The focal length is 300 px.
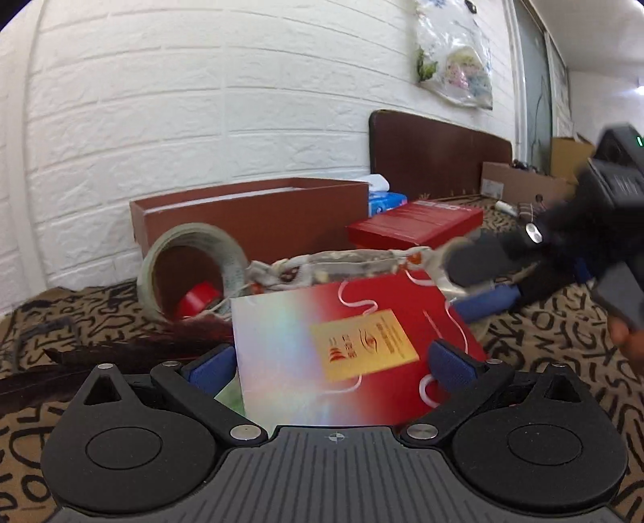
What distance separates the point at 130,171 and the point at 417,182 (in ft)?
2.044

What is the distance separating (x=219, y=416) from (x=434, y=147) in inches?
31.53

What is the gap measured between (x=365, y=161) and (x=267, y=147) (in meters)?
0.231

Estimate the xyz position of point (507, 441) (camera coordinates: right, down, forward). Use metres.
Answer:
(0.038, 0.037, 0.050)

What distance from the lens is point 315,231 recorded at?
0.340 metres

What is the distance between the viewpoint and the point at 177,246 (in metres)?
0.233

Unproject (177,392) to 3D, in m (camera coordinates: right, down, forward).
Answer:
(-0.043, 0.033, 0.071)

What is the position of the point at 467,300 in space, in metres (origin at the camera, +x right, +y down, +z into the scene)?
(0.095, 0.019, 0.198)

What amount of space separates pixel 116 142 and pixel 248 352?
0.380 meters

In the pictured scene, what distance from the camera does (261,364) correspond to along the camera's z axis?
4.97 inches

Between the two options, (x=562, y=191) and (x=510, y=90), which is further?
(x=510, y=90)

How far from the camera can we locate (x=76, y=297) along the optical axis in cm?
28.8

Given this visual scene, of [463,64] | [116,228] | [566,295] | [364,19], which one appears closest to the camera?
[566,295]

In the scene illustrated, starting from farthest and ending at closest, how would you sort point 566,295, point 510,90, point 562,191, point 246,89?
point 510,90
point 562,191
point 246,89
point 566,295

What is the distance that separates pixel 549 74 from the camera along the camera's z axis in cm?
142.7

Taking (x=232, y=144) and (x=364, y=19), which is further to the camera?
(x=364, y=19)

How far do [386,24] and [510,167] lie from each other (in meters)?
0.601

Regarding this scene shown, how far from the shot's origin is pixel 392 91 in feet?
1.954

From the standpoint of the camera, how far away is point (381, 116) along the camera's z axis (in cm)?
57.9

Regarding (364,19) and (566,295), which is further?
(364,19)

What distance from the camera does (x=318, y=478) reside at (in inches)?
1.79

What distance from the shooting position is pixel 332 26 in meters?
0.448

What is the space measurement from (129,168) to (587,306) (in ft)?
2.012
